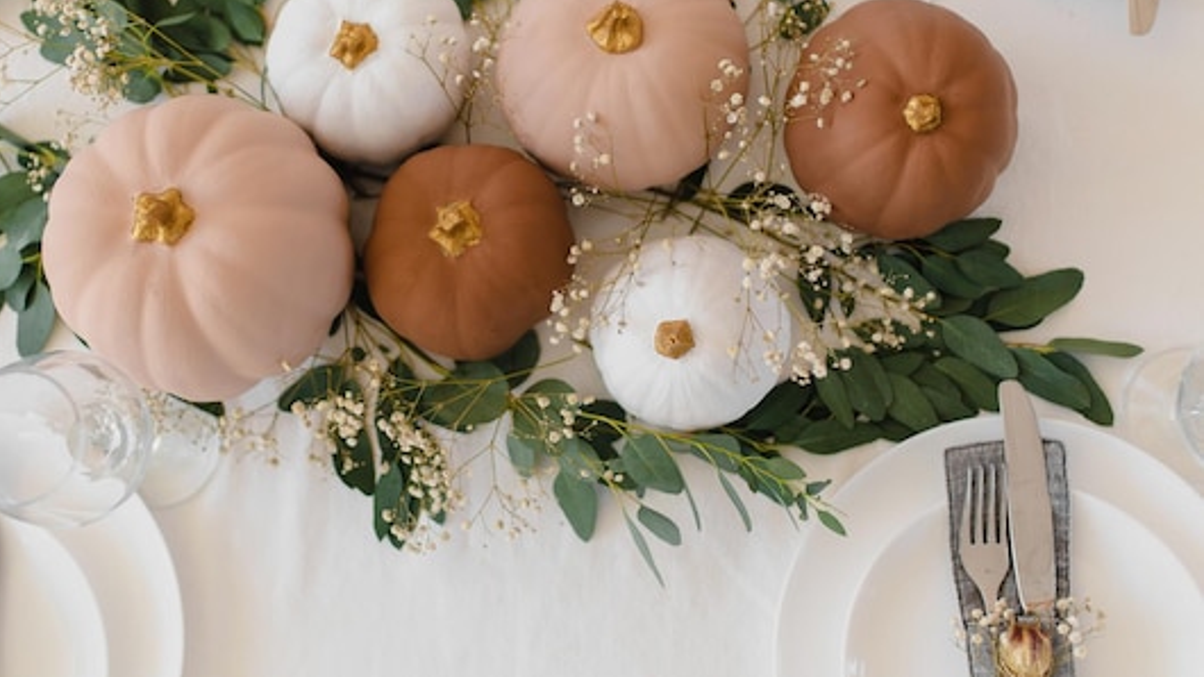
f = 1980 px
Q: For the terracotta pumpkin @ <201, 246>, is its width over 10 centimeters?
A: Yep
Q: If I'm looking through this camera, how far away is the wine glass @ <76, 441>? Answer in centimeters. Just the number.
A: 100.1
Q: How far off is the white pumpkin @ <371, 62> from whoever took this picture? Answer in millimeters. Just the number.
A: 1019
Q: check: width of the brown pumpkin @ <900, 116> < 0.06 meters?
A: Nope
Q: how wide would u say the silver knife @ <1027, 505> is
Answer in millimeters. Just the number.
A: 22
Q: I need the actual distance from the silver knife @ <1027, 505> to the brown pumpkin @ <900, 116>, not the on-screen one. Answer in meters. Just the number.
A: 0.210
